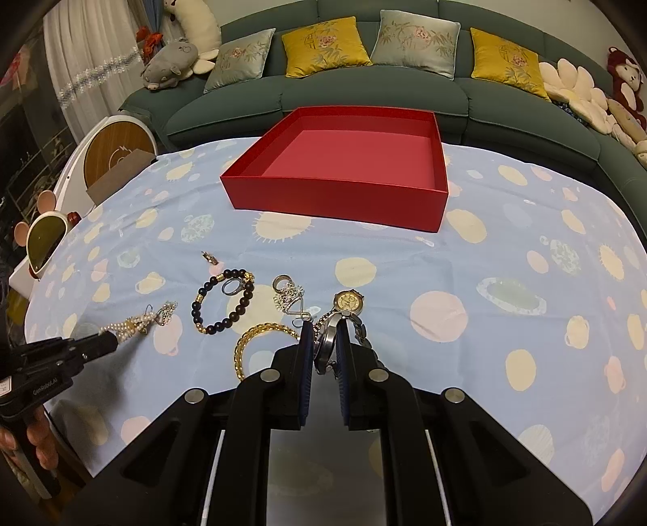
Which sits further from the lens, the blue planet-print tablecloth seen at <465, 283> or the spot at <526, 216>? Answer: The spot at <526, 216>
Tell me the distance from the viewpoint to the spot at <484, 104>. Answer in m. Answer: Approx. 0.616 m
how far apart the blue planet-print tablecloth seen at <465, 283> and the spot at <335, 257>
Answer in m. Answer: Approx. 0.120 m
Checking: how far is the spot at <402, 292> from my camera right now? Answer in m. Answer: Approx. 0.194 m
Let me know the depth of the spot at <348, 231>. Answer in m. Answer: Approx. 0.244 m
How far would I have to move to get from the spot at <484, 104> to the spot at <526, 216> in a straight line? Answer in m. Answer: Approx. 0.718 m
